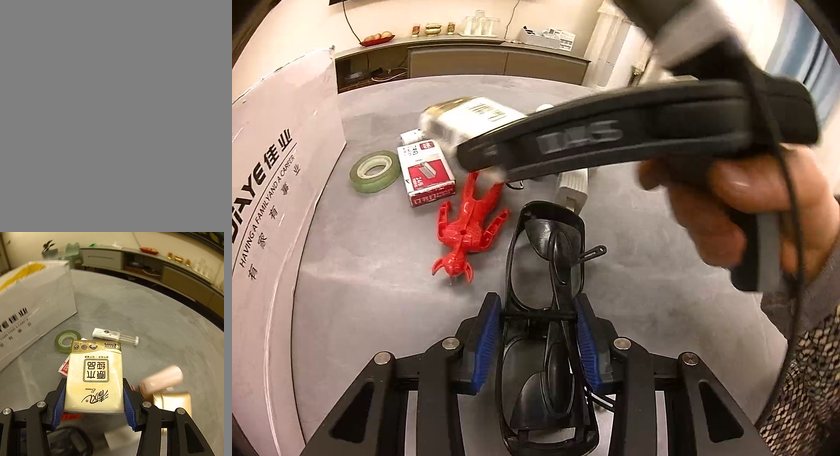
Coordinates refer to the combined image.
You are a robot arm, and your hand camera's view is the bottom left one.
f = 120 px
[request] Could you estimate how far point (193,383) is from the camera, in millimetres? Digits only.
[reply] 170
[request] Along the viewing direction, how far away is the gold box at (172,400), in millimetres? Digits only.
[reply] 111
[request] How far into the scene is the pink cylinder at (162,378), counting from the camera, in millimetres? Digits only.
[reply] 138
[request] Which has the lower depth value, point (95,255) or point (33,270)?
[reply] point (33,270)
[request] Does the white cardboard box at (11,317) appear deeper in the image than the white tube at (114,336)?
[reply] no
